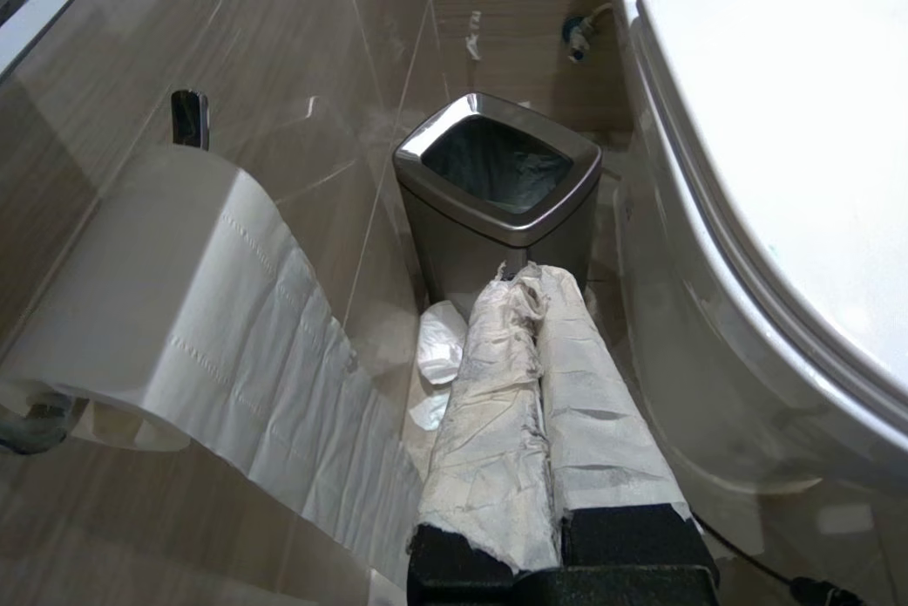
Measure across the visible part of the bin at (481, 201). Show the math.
Actual size ~ 24.7 cm
Endpoints: (408, 220), (599, 173)
Apparent size = sqrt((599 - 408)**2 + (220 - 173)**2) = 197 px
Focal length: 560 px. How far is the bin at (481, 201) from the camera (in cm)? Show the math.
Distance = focal length * actual size / apparent size = 560 * 24.7 / 197 = 70.2 cm
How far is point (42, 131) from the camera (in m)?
0.23
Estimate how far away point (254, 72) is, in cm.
38.4
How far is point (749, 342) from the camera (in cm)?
39.4
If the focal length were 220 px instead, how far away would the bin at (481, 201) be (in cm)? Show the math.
Distance = focal length * actual size / apparent size = 220 * 24.7 / 197 = 27.6 cm
